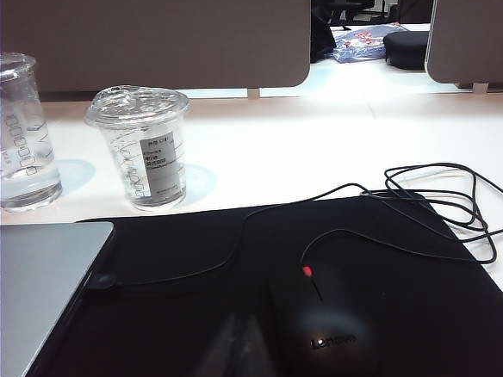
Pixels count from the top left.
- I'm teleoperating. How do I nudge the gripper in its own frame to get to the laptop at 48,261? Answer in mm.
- Left by 175 millimetres, down by 133 millimetres, forward by 163 millimetres
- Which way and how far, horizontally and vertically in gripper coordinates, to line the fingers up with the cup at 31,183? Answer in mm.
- Left by 252 millimetres, down by 132 millimetres
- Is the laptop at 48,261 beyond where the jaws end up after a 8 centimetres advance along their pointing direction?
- Yes
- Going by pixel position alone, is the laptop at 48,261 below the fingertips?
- No
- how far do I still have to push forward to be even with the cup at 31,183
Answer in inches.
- 10.8 inches
